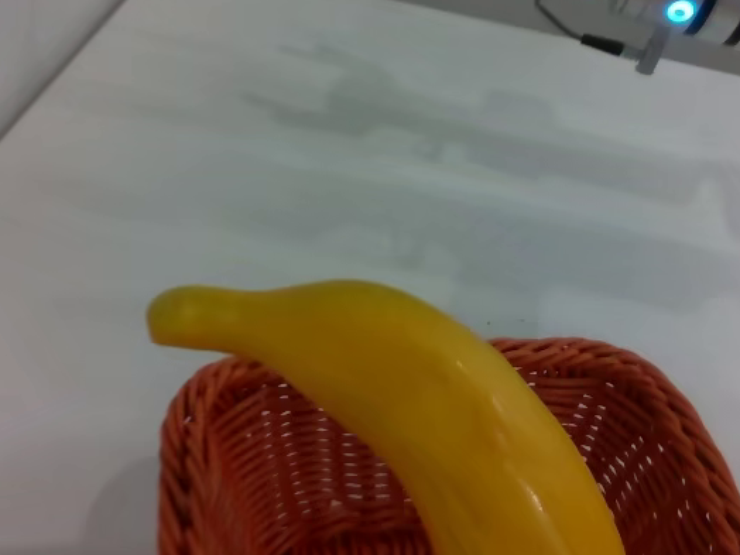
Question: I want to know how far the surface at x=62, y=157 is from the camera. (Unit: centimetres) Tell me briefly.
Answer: Maybe 63cm.

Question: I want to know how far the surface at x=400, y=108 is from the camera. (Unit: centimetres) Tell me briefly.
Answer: Maybe 75cm.

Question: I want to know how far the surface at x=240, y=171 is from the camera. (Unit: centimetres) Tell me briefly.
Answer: Maybe 65cm.

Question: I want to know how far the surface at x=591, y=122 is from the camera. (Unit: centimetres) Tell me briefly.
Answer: Maybe 78cm.

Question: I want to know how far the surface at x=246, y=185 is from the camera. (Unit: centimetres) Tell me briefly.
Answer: Maybe 64cm.

